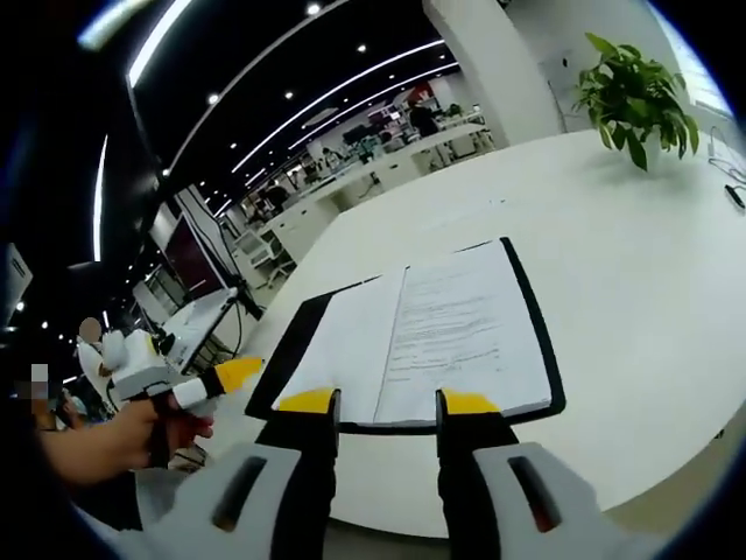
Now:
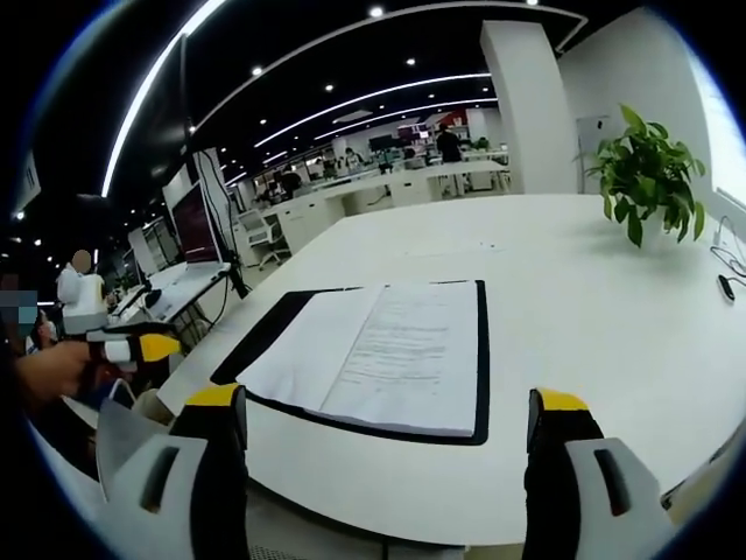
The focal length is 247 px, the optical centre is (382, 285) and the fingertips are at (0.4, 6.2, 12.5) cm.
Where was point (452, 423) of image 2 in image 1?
[527, 397]
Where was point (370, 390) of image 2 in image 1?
[424, 383]
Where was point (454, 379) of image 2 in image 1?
[513, 348]
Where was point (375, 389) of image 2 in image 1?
[430, 381]
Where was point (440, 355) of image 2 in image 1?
[489, 326]
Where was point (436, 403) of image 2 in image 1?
[503, 379]
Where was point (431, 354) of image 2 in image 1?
[480, 327]
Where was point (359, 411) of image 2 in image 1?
[419, 410]
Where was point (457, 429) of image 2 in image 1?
[534, 403]
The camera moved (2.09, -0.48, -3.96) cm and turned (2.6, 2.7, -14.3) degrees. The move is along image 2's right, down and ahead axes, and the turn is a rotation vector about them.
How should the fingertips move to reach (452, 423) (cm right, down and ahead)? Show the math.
Same point in image 1: (527, 397)
Lens distortion: too large to triangulate
Depth by eye ≈ 22.0 cm
Right of the camera ≈ 7.2 cm
Down from the camera ≈ 14.3 cm
From the fingertips = (right, down, depth) - fingertips = (7.2, 14.3, 22.0) - (0.4, 6.2, 12.5) = (6.8, 8.1, 9.5) cm
Would closing now pinch that exact spot? no
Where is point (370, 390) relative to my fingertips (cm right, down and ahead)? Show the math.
Same point in image 1: (424, 383)
Lens distortion: too large to triangulate
Depth by eye ≈ 28.8 cm
Right of the camera ≈ -1.6 cm
Down from the camera ≈ 13.0 cm
From the fingertips = (right, down, depth) - fingertips = (-1.6, 13.0, 28.8) - (0.4, 6.2, 12.5) = (-2.0, 6.8, 16.3) cm
Would closing now pinch that exact spot? no
